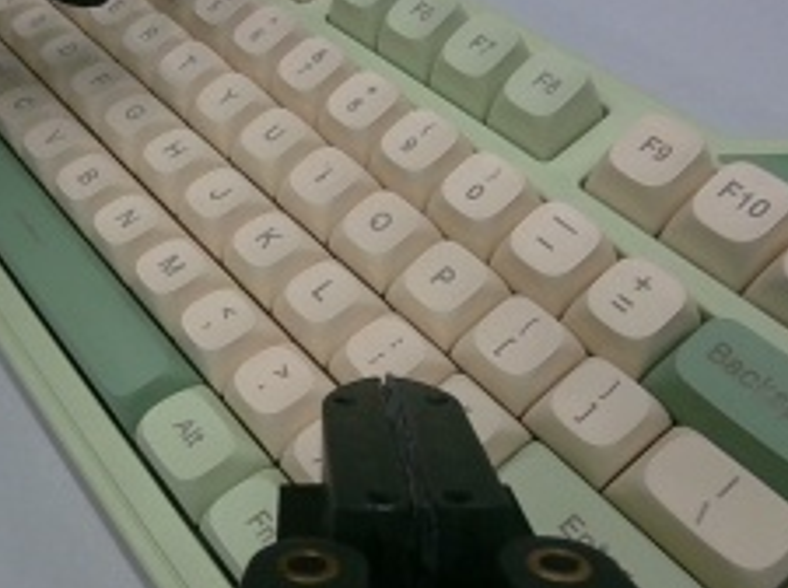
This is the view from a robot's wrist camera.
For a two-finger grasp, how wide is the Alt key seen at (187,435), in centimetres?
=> 1.6 centimetres
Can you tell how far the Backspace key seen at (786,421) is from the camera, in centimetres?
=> 11.8 centimetres
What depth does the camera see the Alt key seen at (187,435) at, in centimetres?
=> 14.0 centimetres
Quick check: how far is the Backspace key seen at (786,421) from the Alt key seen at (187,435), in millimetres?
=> 99 millimetres
